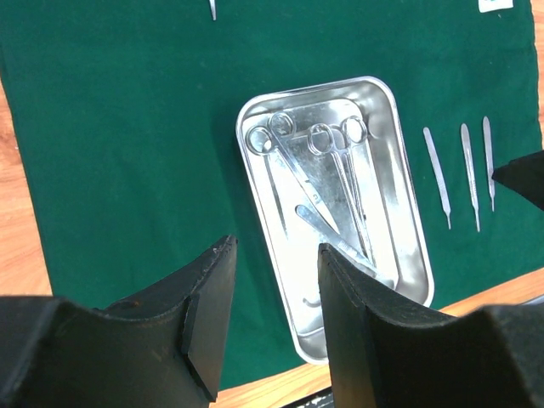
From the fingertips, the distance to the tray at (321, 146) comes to 8 inches.
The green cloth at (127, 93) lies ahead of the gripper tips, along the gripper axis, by 6 inches.
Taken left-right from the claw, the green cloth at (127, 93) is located 5 inches left.
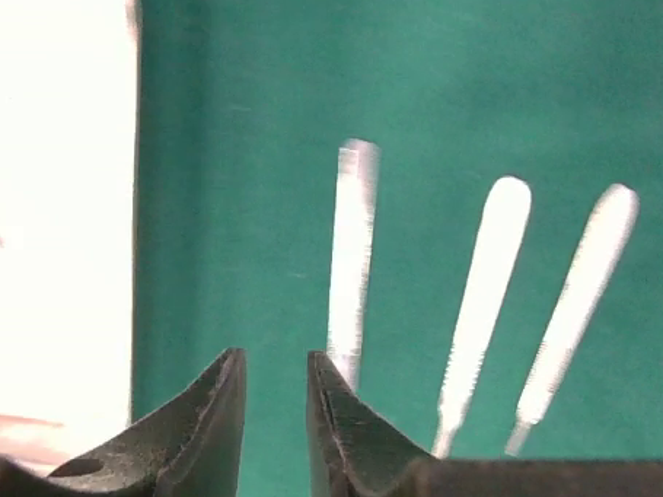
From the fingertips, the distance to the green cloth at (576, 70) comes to 6 inches.
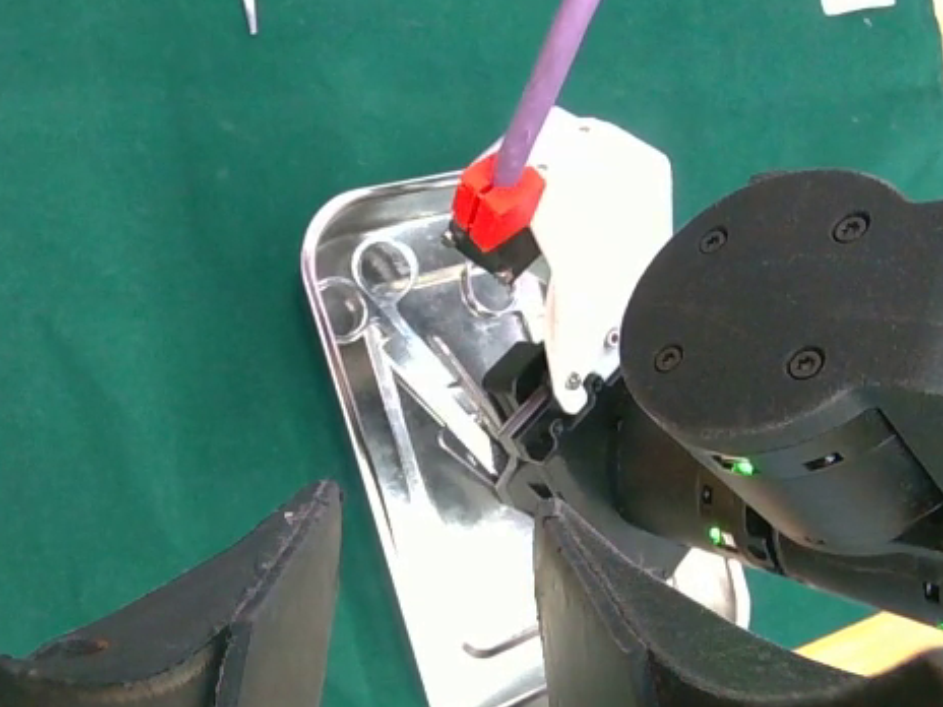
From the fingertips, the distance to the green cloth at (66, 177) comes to 9 inches.
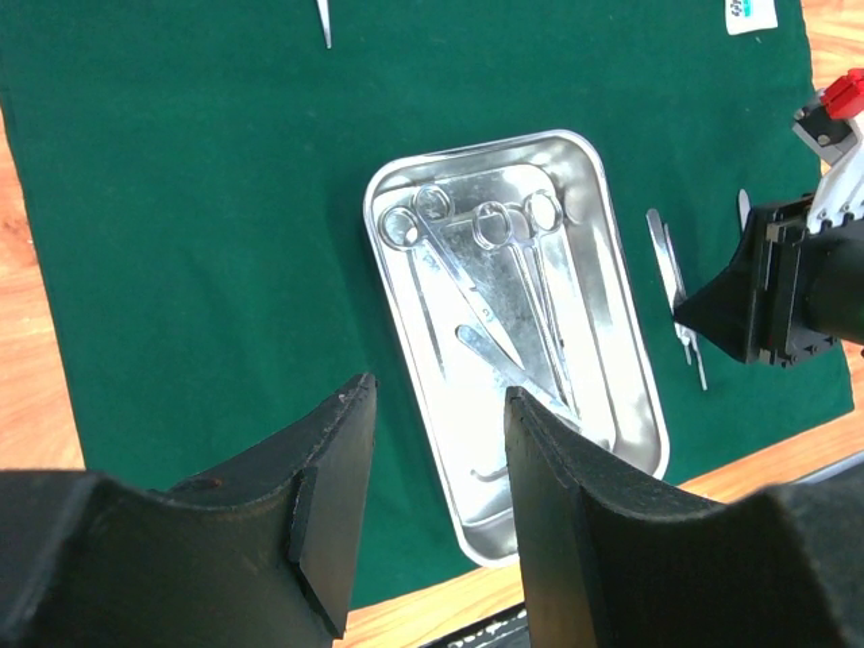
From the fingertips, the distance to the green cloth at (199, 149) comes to 9 inches.
